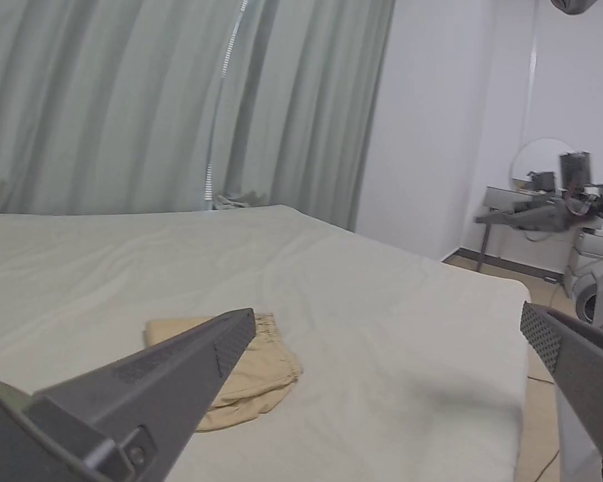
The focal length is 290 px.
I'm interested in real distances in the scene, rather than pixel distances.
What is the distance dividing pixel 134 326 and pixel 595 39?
3.611 metres

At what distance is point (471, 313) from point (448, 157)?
1554 millimetres

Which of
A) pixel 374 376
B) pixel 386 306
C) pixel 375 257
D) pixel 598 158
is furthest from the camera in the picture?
pixel 598 158

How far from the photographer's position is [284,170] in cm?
184.1

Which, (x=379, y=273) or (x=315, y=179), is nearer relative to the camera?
(x=379, y=273)

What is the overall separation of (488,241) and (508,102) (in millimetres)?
1363

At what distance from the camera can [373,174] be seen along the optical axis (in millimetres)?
2299

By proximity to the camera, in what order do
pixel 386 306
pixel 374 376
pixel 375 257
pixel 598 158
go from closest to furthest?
pixel 374 376
pixel 386 306
pixel 375 257
pixel 598 158

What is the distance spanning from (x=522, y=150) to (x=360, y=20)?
184.2 centimetres

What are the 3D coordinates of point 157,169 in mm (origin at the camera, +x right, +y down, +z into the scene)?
(-669, -294, 1283)

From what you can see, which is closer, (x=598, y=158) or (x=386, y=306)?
(x=386, y=306)

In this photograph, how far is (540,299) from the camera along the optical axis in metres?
1.724

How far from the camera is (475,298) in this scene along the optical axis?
894 mm

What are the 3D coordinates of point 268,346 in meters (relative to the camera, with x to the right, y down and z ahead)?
(-0.065, 0.197, 0.559)

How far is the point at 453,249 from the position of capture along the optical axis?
7.873 ft

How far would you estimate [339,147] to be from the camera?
2009mm

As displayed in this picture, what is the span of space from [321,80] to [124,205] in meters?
1.379

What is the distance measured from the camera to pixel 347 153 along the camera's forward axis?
2.150 meters

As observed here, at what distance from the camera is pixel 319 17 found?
57.82 inches

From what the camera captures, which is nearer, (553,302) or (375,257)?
(375,257)

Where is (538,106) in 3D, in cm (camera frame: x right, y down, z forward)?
(212.9, -115.4, 183.5)

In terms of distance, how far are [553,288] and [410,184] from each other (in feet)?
5.132

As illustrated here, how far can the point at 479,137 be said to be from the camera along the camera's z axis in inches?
85.97
